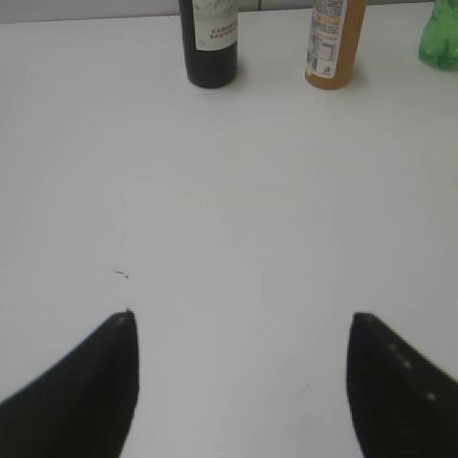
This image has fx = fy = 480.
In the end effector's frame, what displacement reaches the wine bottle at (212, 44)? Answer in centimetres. Left 2.7 centimetres / up 6.9 centimetres / forward 43.7 centimetres
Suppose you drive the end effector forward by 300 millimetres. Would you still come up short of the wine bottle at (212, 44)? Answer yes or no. Yes
